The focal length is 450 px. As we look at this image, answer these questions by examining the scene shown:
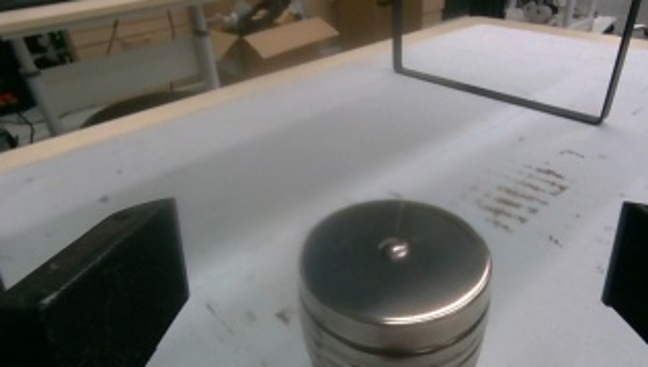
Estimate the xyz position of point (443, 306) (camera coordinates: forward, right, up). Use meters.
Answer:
(0.080, 0.022, -0.023)

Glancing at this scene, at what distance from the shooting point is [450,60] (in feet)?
1.502

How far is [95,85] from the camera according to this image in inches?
61.37

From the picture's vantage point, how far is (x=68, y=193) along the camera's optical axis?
28.2 cm

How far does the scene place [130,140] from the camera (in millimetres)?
343

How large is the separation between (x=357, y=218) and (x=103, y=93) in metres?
1.693

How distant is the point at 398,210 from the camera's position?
10.4cm

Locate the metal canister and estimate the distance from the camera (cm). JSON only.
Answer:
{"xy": [392, 324], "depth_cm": 7.8}

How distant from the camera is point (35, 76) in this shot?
4.540 feet

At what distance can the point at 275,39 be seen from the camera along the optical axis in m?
2.163

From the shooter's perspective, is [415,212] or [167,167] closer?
[415,212]

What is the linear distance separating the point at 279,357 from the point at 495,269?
102mm

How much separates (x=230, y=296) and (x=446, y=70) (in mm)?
329

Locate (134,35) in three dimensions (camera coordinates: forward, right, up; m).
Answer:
(2.195, -0.897, 0.700)

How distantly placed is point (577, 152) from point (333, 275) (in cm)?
25.3

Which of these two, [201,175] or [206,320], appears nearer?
[206,320]

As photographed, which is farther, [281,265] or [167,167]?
[167,167]

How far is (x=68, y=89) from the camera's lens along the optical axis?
59.55 inches
